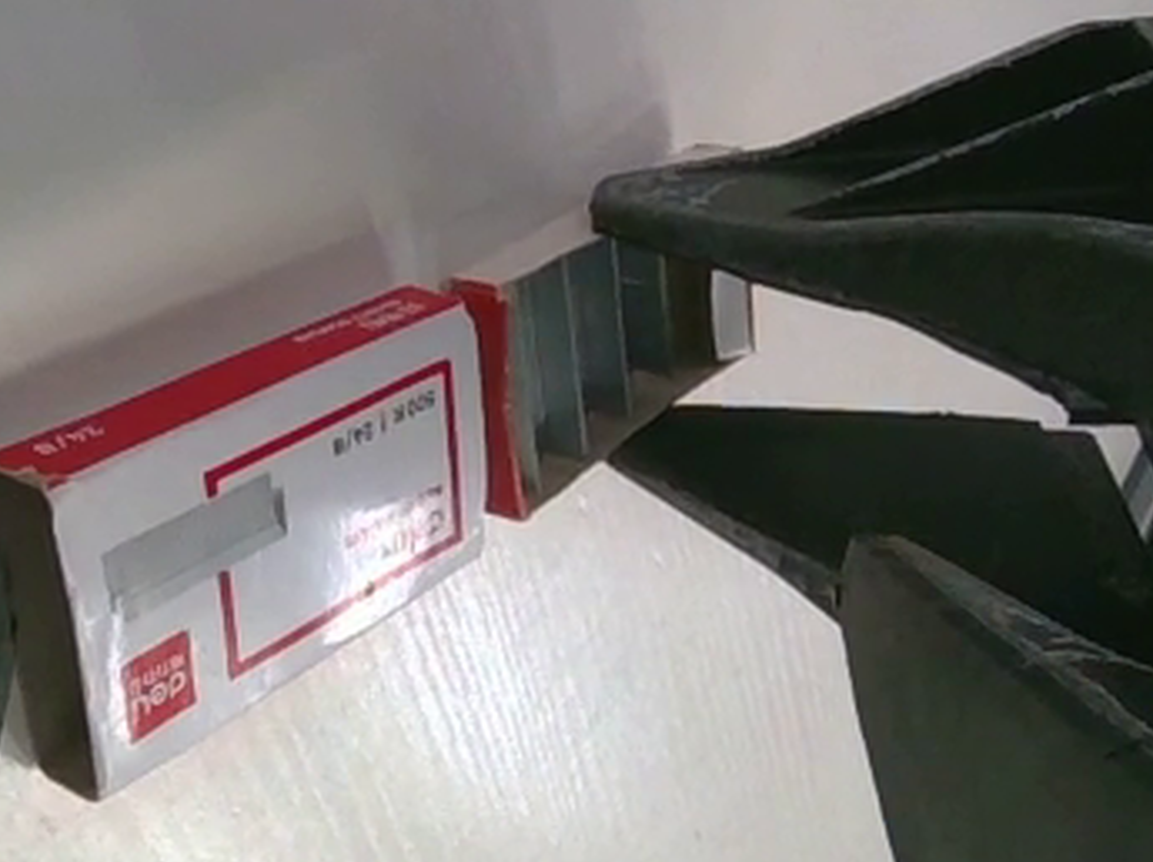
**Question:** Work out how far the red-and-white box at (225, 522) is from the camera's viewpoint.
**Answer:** Looks like 16.3 cm.

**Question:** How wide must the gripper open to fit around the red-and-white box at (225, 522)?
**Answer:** I'd say 3.9 cm.

